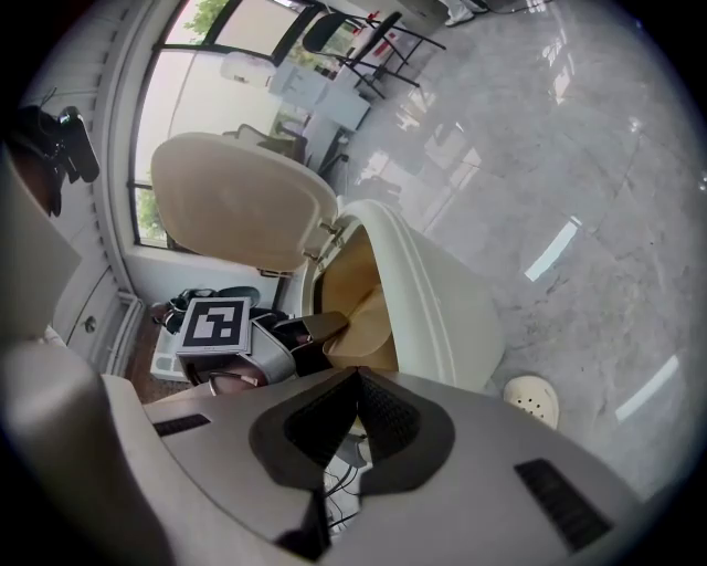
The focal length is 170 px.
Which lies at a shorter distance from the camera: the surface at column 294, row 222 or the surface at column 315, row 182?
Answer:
The surface at column 315, row 182
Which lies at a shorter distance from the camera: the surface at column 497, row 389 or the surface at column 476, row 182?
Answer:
The surface at column 497, row 389
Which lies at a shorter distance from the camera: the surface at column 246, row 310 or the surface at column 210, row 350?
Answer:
The surface at column 210, row 350
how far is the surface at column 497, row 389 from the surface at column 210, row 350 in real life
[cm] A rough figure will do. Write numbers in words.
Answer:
Fifty-one centimetres
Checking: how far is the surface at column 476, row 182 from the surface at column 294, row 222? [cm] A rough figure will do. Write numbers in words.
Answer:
Fifty-one centimetres
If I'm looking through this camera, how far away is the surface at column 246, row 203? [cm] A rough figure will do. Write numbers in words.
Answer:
Fourteen centimetres
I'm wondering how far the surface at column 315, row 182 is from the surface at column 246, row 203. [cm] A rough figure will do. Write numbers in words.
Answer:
Seven centimetres
